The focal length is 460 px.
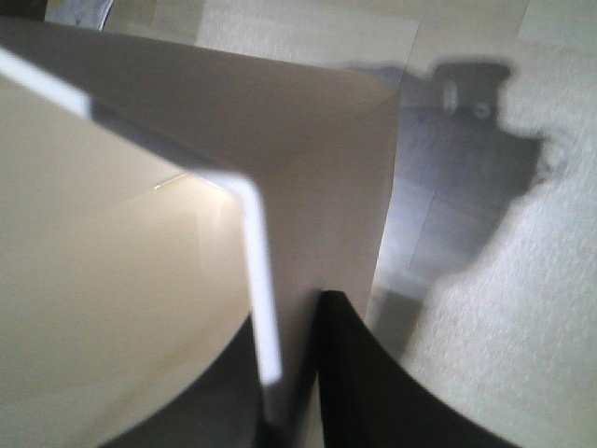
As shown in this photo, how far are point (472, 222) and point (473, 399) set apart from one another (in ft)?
0.913

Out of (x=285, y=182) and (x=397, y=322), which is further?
(x=397, y=322)

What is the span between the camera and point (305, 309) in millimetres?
96

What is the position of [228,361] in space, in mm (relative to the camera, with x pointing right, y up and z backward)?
(-13, -27, -82)

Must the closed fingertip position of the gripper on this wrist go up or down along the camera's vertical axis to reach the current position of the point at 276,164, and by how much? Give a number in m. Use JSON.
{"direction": "up", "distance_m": 0.037}

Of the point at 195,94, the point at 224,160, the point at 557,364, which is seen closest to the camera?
the point at 224,160

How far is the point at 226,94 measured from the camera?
9.7 centimetres

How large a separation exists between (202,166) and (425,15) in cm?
71.7

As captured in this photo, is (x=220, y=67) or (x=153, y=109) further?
(x=220, y=67)

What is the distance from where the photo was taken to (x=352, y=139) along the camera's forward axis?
4.30 inches

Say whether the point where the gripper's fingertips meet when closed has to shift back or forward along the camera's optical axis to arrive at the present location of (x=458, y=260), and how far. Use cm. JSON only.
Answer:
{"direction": "forward", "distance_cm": 57.0}

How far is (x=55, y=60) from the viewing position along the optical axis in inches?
3.09

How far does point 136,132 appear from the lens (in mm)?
70

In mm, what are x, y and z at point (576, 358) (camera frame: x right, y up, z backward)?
(376, -205, -632)

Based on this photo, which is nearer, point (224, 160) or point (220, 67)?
point (224, 160)

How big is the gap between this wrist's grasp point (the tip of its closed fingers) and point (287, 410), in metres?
0.032

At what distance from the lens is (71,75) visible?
0.075m

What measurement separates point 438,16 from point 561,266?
398mm

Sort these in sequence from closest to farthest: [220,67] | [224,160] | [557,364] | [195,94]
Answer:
[224,160], [195,94], [220,67], [557,364]

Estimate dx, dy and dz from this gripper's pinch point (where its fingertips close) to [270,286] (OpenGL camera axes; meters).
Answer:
(-0.005, 0.018, 0.047)

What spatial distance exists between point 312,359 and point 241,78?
2.75 inches

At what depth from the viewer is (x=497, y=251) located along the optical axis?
2.193 feet

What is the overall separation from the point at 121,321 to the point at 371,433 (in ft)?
0.930

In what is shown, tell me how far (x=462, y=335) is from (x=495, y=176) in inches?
9.40

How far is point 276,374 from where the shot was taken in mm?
86

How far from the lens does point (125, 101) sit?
0.245 feet

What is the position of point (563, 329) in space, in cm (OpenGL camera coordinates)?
(36.0, -16.5, -63.6)
